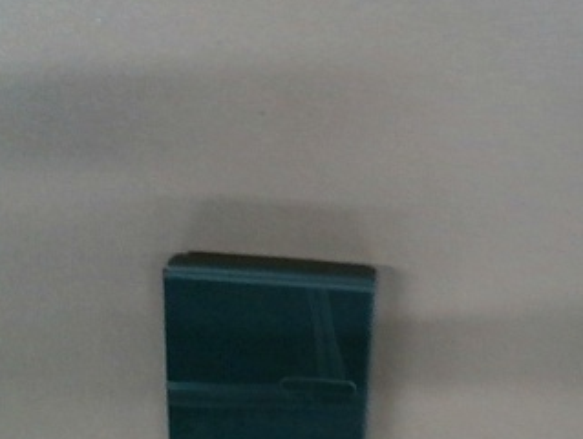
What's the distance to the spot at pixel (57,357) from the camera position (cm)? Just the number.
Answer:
26.7
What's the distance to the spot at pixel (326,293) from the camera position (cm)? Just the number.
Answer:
22.7
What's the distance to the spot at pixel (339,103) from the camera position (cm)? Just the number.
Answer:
22.5
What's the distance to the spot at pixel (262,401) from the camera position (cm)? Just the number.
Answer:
24.0
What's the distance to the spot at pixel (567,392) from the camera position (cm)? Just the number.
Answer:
23.9
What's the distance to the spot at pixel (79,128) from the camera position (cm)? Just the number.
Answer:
24.1
